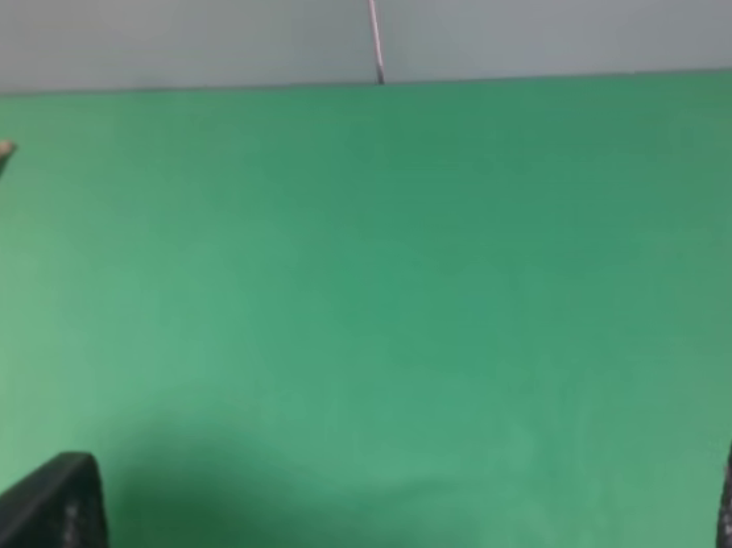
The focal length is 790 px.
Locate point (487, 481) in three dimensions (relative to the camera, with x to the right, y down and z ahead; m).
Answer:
(0.064, 0.110, 0.420)

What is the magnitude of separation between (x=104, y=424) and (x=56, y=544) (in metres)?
0.377

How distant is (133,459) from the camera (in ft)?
1.492

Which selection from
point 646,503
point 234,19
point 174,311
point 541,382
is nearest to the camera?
point 646,503

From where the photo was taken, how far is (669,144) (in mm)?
544

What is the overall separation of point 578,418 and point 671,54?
0.305 m

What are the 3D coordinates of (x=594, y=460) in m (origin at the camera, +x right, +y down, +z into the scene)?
(0.120, 0.098, 0.419)

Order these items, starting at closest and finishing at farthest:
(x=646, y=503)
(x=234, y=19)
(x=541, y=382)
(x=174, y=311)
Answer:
1. (x=646, y=503)
2. (x=541, y=382)
3. (x=174, y=311)
4. (x=234, y=19)

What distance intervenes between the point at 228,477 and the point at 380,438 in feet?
0.283

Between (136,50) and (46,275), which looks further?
(136,50)

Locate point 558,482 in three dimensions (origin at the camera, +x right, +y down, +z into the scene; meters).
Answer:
(0.100, 0.109, 0.414)

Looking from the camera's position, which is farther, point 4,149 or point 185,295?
point 4,149

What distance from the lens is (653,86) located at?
57.9 cm

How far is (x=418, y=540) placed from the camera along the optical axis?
1.331 feet

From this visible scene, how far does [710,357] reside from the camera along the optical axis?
44.6 centimetres

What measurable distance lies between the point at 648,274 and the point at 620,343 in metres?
0.053

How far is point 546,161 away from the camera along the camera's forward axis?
0.550m

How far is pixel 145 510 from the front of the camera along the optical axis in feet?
1.428

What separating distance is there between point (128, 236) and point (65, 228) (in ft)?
0.164

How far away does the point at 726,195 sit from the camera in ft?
1.681

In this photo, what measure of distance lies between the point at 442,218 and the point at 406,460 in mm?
173

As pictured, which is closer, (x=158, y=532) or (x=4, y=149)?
(x=158, y=532)

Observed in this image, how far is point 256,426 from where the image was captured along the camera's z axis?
1.499ft
